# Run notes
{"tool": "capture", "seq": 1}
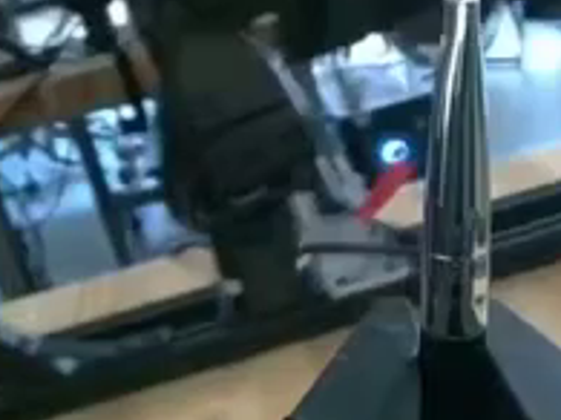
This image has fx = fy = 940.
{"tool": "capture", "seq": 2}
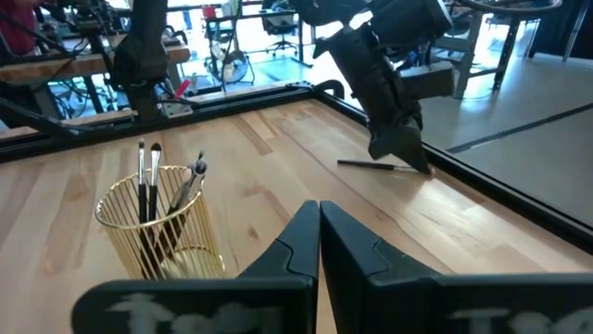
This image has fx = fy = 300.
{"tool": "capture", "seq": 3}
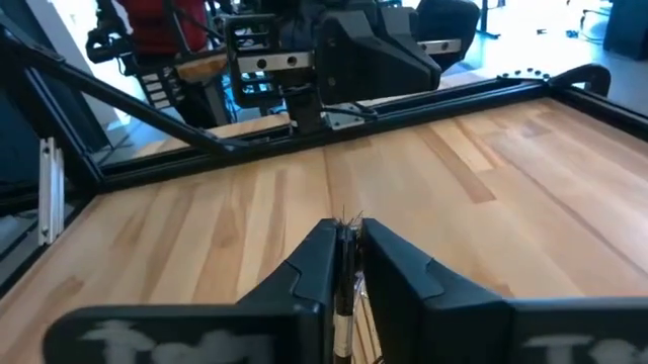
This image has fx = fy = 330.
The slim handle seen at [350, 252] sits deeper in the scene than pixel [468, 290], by 35 millimetres.
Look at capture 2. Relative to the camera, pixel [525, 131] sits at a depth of 2318 millimetres.
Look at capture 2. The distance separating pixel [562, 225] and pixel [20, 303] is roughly 524 millimetres.
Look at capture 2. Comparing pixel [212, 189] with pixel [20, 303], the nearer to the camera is pixel [20, 303].
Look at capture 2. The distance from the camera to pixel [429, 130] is 2420 millimetres.
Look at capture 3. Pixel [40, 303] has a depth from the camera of 336 millimetres.
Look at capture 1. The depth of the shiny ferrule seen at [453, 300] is 94 millimetres.
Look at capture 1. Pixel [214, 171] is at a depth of 506 millimetres.
